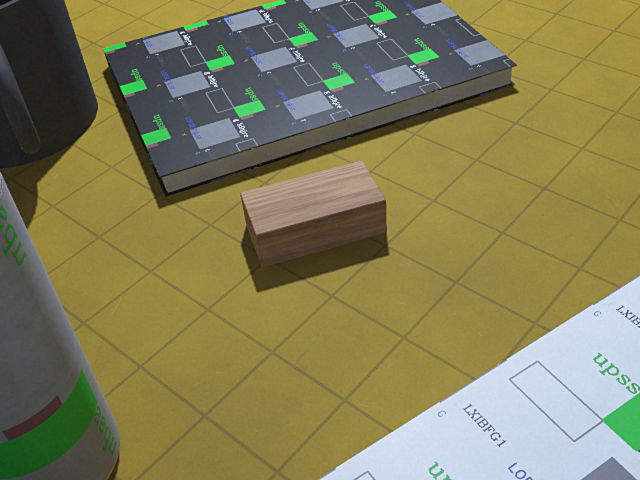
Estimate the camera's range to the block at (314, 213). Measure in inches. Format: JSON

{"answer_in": 14.0}

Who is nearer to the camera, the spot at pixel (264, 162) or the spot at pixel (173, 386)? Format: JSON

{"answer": "spot at pixel (173, 386)"}

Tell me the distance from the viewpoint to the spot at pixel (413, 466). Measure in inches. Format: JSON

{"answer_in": 10.0}

